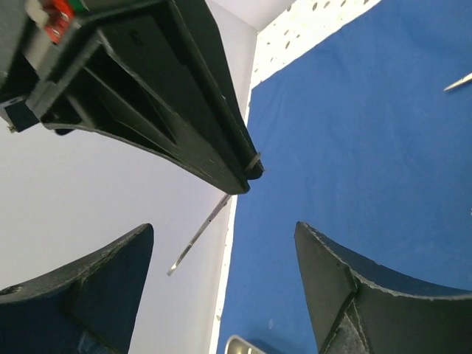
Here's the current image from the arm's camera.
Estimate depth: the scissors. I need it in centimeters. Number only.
31.9

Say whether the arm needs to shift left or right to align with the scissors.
right

